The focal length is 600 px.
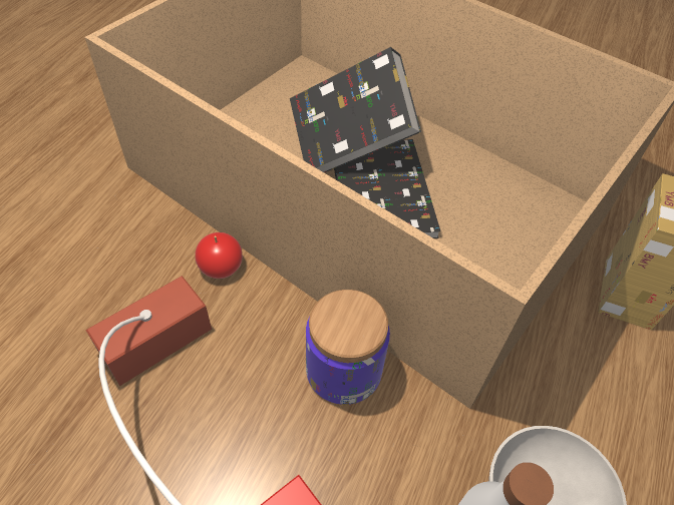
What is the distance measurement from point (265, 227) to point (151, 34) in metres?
0.310

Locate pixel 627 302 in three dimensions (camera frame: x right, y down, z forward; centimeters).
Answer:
(35.6, 6.1, 73.6)

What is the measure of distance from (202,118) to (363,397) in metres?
0.361

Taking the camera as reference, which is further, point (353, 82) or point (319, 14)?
point (319, 14)

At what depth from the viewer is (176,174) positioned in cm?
80.3

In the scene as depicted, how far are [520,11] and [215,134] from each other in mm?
822

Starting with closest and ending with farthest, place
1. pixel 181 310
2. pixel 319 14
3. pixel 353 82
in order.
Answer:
pixel 181 310
pixel 353 82
pixel 319 14

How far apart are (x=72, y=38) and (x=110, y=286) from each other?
0.583m

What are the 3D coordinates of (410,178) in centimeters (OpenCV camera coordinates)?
(10.8, -10.9, 87.9)

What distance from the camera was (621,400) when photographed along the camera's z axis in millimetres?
697

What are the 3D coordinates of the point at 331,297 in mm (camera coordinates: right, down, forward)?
(-6, 47, 635)

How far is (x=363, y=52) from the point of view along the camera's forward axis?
0.986m

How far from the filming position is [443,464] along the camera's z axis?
2.111ft

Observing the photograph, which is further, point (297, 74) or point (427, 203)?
point (297, 74)

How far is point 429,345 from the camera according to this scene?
0.653 metres

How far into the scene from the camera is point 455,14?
0.832 m

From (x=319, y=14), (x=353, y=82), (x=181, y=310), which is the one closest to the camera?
(x=181, y=310)

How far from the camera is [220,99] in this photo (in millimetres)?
971

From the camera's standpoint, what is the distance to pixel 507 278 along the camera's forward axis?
0.795m

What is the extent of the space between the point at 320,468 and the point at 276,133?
53.3 centimetres

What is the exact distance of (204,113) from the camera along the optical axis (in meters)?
0.656

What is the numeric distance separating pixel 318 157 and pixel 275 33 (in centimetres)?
27.6

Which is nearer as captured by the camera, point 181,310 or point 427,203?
point 181,310
